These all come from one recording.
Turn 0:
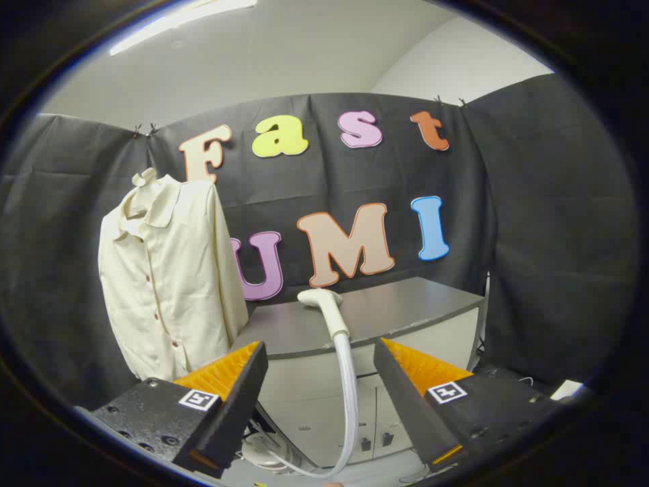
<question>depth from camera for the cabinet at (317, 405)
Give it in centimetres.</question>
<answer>33.2</answer>
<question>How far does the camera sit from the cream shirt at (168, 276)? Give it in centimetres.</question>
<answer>37.5</answer>
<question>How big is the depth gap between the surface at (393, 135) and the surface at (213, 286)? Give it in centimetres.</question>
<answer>39.9</answer>
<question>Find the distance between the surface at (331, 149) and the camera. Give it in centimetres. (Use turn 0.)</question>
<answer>79.9</answer>
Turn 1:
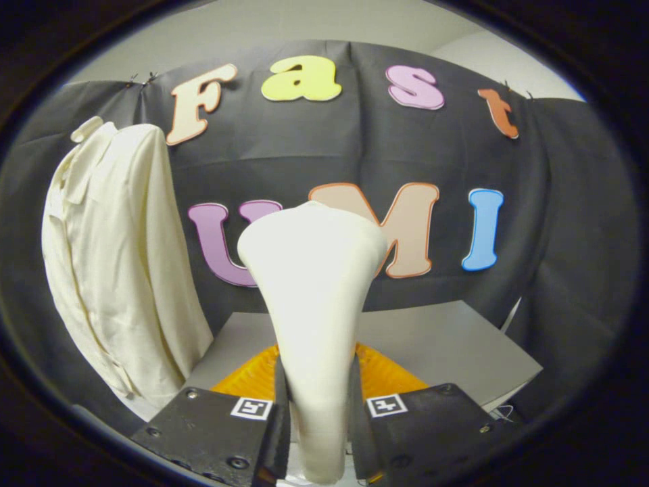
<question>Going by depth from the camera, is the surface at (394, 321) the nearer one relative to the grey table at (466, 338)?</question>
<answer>nope</answer>
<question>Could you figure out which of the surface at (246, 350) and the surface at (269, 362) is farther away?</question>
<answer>surface at (246, 350)</answer>
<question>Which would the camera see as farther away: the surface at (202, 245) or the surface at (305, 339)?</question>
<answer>surface at (202, 245)</answer>
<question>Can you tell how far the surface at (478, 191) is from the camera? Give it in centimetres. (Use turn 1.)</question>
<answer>50.2</answer>
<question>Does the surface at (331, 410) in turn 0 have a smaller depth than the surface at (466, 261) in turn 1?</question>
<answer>yep</answer>
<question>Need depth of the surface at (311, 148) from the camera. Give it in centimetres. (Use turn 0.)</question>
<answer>79.8</answer>
